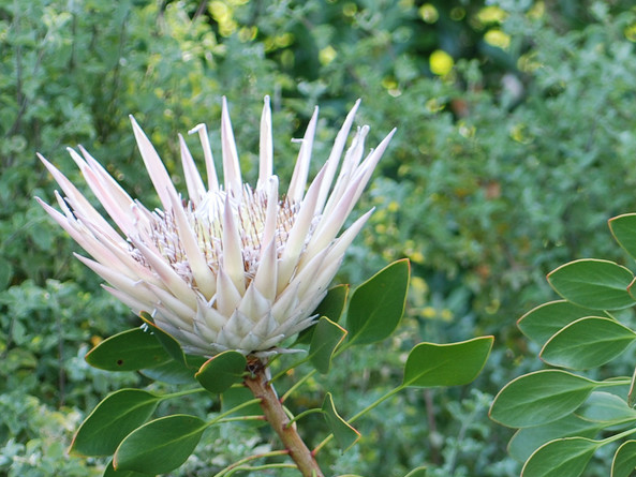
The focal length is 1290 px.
**Question:** how wide would u say the small yellow-green leaf at (540, 398) is
No need to be exact. Answer in a sentence.
**Answer:** I'd put it at 3 centimeters.

**Question:** Does the leaf with reddish edge at (593, 284) have a width larger than 1.4 centimeters?
**Answer:** Yes

**Question:** How much does the small yellow-green leaf at (540, 398) measure along its longest side? No need to be exact. Answer in a sentence.
**Answer:** I'd put the small yellow-green leaf at (540, 398) at 6 centimeters.

**Question:** How much is the width of the white protea bloom at (224, 239)? No need to be exact. Tell me briefly.
**Answer:** Approximately 15 centimeters.

**Question:** Camera-to-white protea bloom at (224, 239) range? No need to be exact. Tell me briefly.
**Answer:** 65 centimeters or so.

**Question:** Estimate the distance from the camera to the small yellow-green leaf at (540, 398). No need to be exact. Tell me briefly.
**Answer:** Roughly 73 centimeters.

